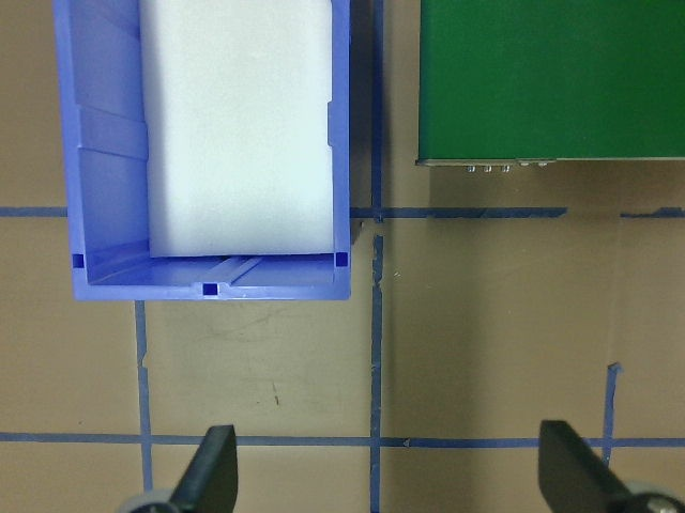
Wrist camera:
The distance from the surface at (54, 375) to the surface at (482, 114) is 0.493m.
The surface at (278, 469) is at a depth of 0.521m.
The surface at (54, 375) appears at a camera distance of 0.516m.
